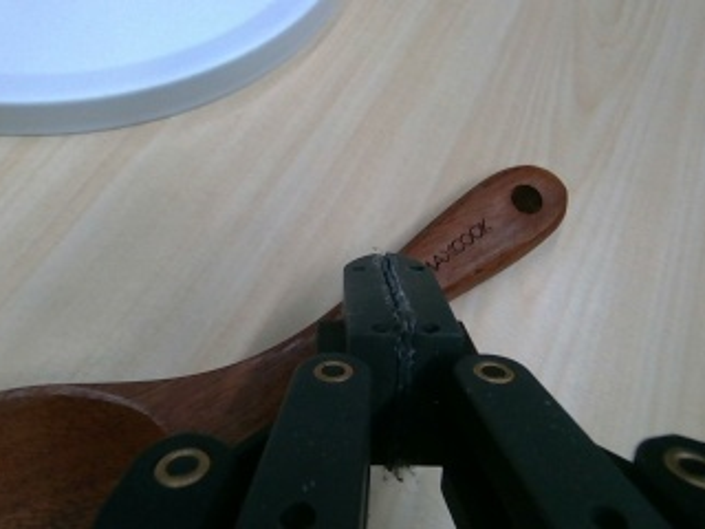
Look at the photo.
the spot at (67, 212) z distance from camera = 12.5 centimeters.
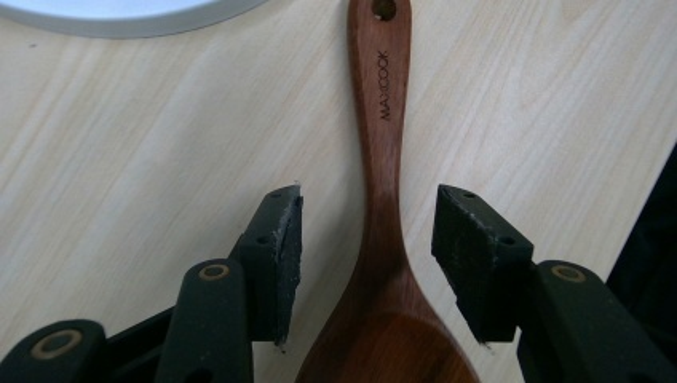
the spot at (538, 32) z distance from camera = 14.2 centimeters.
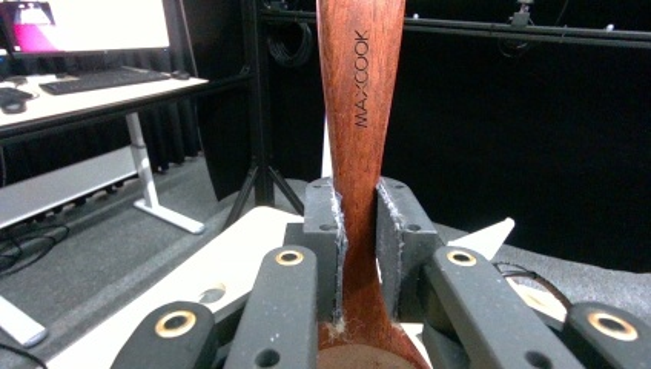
the spot at (567, 71) z distance from camera = 103.5 centimeters.
